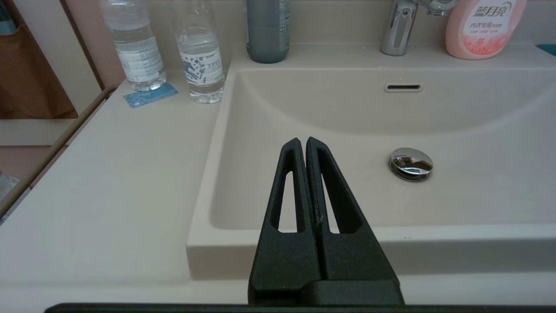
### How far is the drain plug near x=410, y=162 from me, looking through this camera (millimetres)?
Roughly 453 millimetres from the viewpoint.

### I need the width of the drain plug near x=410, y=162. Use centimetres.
The drain plug near x=410, y=162: about 6.4 centimetres.

